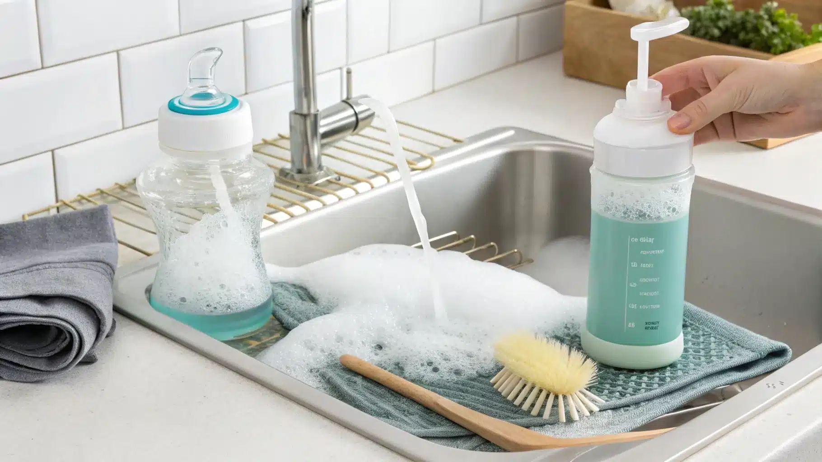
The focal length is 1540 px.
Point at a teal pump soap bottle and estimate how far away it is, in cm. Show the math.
Location: (639, 224)
Edge pixels: (631, 367), (648, 22)
Size in the image = sqrt((648 - 631)^2 + (367 - 22)^2) = 345 px
True size ≈ 22.9 cm
Distance from the camera = focal length * true size / size in the image = 1540 * 22.9 / 345 = 102.2 cm
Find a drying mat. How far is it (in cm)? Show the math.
Location: (620, 389)
Edge pixels: (229, 344), (784, 364)
Size in the image = sqrt((784 - 229)^2 + (364 - 344)^2) = 555 px
True size ≈ 37.5 cm
Distance from the camera = focal length * true size / size in the image = 1540 * 37.5 / 555 = 104.1 cm
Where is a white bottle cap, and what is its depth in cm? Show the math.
Location: (643, 121)
Edge pixels: (634, 176), (657, 20)
Size in the image = sqrt((657 - 634)^2 + (176 - 20)^2) = 158 px
True size ≈ 10.1 cm
Distance from the camera = focal length * true size / size in the image = 1540 * 10.1 / 158 = 98.4 cm
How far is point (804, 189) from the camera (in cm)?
128.9
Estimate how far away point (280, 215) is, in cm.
122.5
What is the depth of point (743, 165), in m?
1.349
